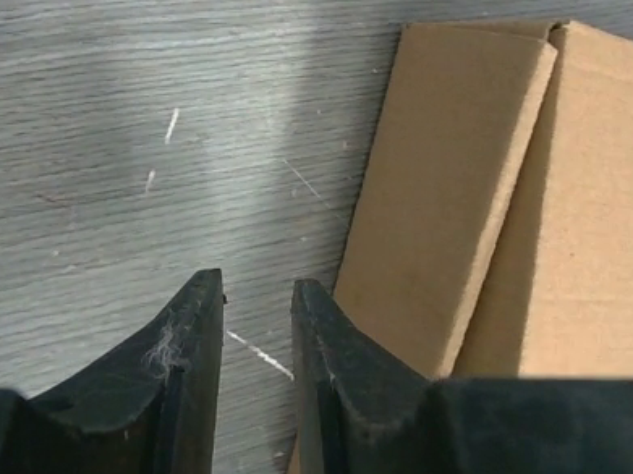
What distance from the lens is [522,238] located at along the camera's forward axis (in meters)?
0.164

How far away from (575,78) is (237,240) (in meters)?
0.109

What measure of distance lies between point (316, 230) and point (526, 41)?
0.092 metres

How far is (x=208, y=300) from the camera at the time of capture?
12.4 cm

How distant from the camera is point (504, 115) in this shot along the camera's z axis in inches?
6.41

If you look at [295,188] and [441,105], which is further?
[295,188]

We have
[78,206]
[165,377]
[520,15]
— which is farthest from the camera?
[520,15]

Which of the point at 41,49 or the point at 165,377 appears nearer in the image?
the point at 165,377

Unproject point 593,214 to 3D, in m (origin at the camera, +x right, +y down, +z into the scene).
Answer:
(0.071, -0.006, 0.169)

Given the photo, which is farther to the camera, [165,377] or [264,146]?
[264,146]

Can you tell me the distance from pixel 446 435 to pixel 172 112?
15.8 cm

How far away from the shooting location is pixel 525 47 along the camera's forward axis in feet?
0.519

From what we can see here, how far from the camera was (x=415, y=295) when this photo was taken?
7.45 inches

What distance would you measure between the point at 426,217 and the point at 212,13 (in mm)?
85

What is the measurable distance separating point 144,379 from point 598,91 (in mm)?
135

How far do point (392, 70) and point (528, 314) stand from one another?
0.304 feet

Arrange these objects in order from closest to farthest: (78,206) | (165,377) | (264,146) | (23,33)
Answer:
(165,377) < (23,33) < (78,206) < (264,146)

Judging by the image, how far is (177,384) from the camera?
84 millimetres

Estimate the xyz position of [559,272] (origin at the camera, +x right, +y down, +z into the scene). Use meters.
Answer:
(0.061, 0.009, 0.166)

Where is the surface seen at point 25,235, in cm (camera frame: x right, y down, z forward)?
(-8.3, 0.0, 17.5)

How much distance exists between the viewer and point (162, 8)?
0.171 m

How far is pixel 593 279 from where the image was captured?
172 mm

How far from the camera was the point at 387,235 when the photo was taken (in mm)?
203
